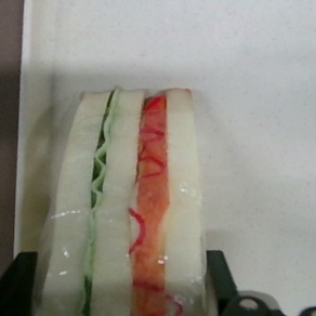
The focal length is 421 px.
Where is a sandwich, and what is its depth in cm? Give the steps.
Position in the image: (122, 218)
Edges: (46, 223), (201, 223)
Size in the image = 201 - 46 = 155 px
Physical size ≈ 4.8 cm
Depth = focal length · physical size / size in the image = 421 · 4.8 / 155 = 13.0 cm
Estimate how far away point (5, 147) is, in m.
0.187
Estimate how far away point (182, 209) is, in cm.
13.2
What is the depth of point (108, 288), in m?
0.117
